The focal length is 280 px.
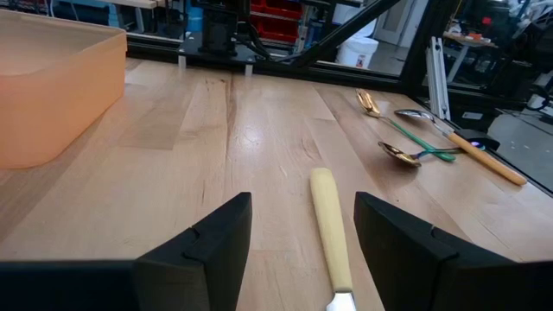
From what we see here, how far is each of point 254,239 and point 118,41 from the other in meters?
0.245

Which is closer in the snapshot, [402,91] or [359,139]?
[359,139]

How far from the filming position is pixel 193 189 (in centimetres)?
20.3

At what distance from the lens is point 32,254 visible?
0.460ft

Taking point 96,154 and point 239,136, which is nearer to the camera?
point 96,154

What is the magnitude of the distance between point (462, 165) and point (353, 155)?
5.25 inches

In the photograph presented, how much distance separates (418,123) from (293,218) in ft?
0.984

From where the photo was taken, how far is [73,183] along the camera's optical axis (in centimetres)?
18.7

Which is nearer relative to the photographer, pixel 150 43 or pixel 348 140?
pixel 348 140

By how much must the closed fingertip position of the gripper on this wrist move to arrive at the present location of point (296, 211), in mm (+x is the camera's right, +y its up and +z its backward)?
(3, -20, -94)

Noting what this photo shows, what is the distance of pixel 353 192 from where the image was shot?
0.768 ft

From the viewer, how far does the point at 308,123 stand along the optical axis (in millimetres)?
337

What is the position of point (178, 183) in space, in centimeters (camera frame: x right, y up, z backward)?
(-7.4, -1.9, -20.6)

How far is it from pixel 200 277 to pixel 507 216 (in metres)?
0.289

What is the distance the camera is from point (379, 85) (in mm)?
520

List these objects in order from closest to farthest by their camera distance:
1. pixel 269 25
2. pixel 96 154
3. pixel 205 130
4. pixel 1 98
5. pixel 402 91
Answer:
pixel 1 98 → pixel 96 154 → pixel 205 130 → pixel 402 91 → pixel 269 25

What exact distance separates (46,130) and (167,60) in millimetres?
290

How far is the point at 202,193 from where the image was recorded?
0.201m

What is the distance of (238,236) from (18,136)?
0.603ft

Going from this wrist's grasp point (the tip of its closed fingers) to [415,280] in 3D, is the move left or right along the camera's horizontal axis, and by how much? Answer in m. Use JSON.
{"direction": "right", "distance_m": 0.023}

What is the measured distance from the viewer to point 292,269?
0.527ft

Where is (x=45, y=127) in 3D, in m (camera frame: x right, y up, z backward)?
(-0.159, 0.021, -0.188)

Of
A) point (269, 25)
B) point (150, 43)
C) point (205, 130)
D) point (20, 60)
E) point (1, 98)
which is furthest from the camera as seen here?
point (269, 25)

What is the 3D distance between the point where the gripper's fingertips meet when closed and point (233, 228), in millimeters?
39

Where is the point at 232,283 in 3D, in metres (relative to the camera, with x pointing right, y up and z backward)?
(-0.013, -0.036, -0.079)

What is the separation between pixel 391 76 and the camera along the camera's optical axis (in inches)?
21.82

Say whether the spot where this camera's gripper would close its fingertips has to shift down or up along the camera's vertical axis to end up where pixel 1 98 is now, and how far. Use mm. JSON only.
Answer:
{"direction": "up", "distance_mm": 54}
